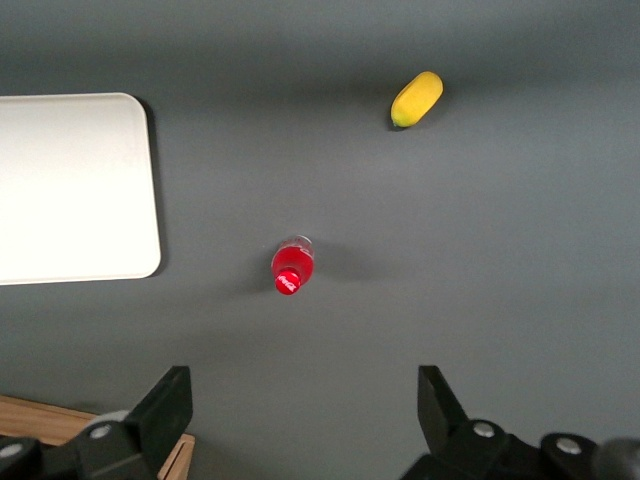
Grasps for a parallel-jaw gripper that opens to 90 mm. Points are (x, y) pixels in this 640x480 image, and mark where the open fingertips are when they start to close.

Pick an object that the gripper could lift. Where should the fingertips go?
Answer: [[396, 85], [429, 116]]

